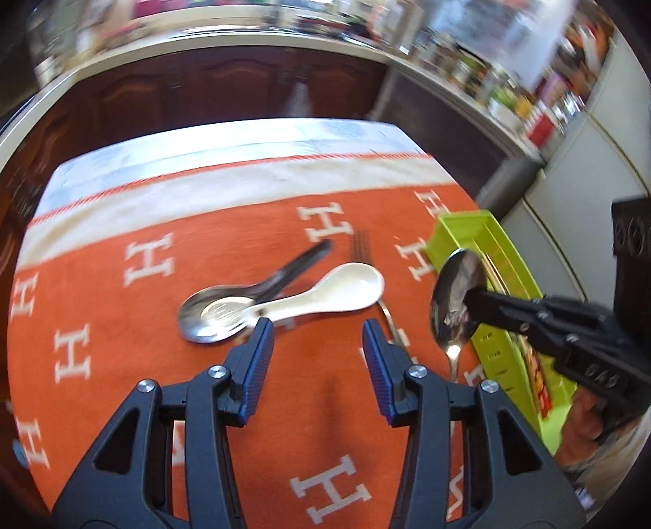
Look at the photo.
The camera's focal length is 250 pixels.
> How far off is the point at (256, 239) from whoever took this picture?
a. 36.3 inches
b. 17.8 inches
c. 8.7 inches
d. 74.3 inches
c. 8.7 inches
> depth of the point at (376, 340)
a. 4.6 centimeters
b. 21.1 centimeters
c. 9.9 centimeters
c. 9.9 centimeters
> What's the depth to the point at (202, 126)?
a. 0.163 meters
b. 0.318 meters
b. 0.318 meters
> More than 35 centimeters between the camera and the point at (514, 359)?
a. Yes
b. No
b. No
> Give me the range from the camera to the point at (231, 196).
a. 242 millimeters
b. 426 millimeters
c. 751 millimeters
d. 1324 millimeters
a. 242 millimeters
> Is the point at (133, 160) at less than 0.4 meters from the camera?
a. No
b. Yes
b. Yes
